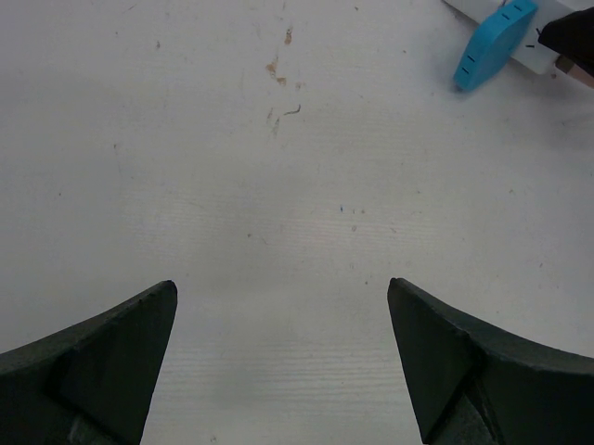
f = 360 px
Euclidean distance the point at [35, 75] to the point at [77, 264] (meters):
0.15
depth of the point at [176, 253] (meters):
0.28
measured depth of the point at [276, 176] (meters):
0.29
